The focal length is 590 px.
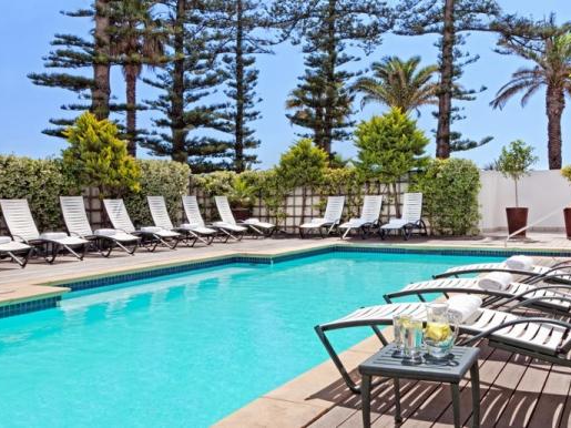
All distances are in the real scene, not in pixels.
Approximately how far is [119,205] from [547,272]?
7.53 m

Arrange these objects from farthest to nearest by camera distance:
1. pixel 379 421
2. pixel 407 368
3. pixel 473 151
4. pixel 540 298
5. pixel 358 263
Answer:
pixel 473 151 > pixel 358 263 > pixel 540 298 > pixel 379 421 > pixel 407 368

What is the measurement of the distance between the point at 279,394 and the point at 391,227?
8782mm

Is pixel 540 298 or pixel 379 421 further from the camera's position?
pixel 540 298

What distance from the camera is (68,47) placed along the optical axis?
50.8ft

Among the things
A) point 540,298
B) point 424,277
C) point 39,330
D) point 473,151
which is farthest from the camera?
point 473,151

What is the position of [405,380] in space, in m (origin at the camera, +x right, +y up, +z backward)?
(0.55, -0.77, -2.69)

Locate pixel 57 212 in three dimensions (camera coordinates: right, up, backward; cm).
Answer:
(-372, 3, -957)

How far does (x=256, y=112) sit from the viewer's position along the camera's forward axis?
20.6m

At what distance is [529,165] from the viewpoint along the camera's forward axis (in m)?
11.0

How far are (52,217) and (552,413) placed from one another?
28.5 feet

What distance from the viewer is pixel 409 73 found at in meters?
19.6

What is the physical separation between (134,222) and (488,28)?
12.5 meters

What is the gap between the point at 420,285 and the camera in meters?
3.69

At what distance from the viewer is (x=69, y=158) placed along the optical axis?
383 inches

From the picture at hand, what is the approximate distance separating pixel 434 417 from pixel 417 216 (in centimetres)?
957

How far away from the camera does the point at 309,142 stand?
13.3 meters

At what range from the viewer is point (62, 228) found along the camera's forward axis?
31.8ft

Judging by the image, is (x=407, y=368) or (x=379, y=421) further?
(x=379, y=421)

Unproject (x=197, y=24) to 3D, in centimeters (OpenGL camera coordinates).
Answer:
(-290, 626, -1946)

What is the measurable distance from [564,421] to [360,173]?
1030 cm

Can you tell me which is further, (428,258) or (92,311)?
(428,258)

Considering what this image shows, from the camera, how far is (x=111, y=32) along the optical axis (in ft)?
50.3
